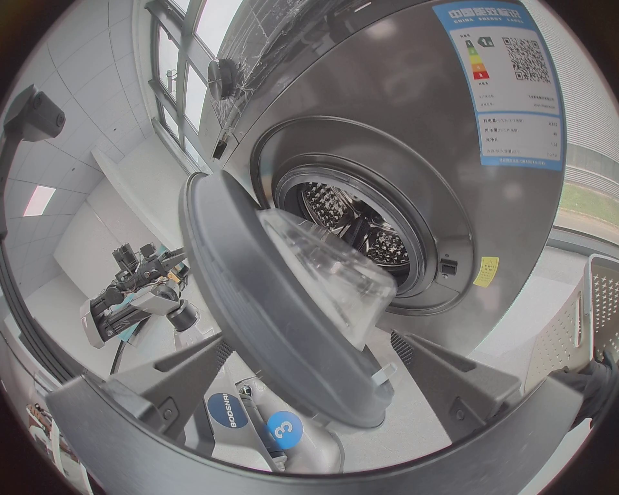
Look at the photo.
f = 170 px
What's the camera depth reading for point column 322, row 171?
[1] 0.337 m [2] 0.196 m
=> [2] 0.196 m
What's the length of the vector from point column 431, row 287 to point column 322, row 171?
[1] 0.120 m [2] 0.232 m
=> [2] 0.232 m
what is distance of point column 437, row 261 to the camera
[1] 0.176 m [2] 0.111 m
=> [1] 0.176 m
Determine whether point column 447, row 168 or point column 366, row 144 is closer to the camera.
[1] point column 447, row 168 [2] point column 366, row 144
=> [1] point column 447, row 168
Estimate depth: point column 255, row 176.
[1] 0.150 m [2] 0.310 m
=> [2] 0.310 m
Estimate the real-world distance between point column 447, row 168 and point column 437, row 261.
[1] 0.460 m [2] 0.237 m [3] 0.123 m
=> [3] 0.123 m
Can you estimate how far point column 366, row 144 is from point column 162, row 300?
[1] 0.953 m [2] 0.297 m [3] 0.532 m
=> [3] 0.532 m
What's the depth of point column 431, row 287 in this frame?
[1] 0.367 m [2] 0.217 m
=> [2] 0.217 m
